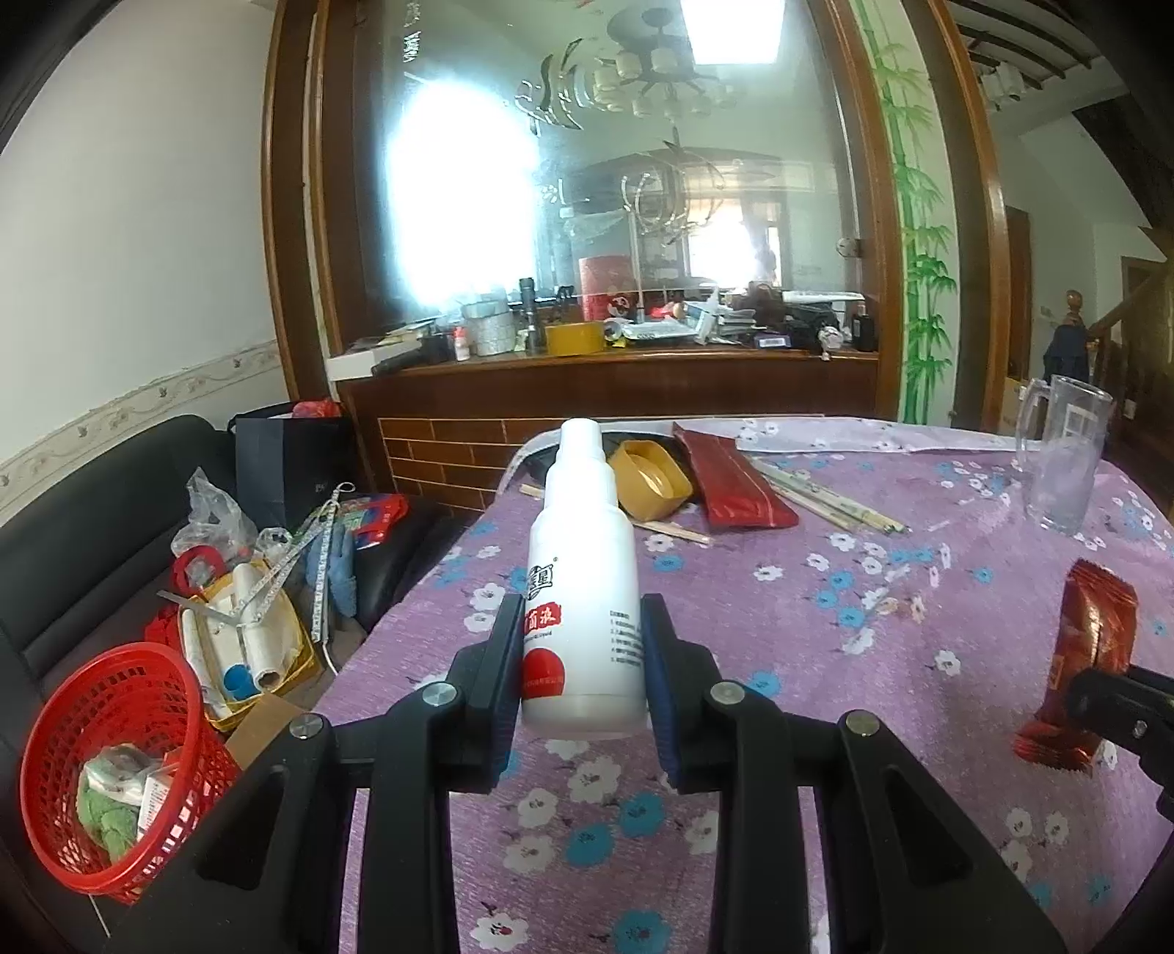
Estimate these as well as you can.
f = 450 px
Would the black bag near (291, 461) get closer to the centre if the camera's view shifted right?
no

With the least rotation, the arm should get the black bag near (291, 461) off the edge of the image. Should the camera yaw left or right?
right

